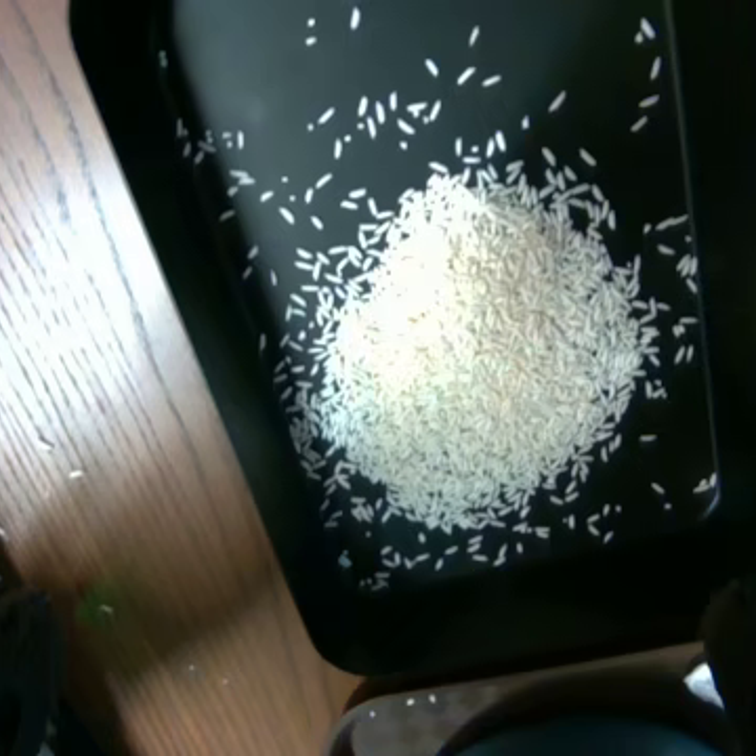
1. Which way should you move, and how far in each direction, so you point directly at the black tray located at x=198, y=64?
Just 59 mm to the left and 67 mm up.
2. Depth of the black tray located at x=198, y=64 from the viewer?
It's 226 mm away.
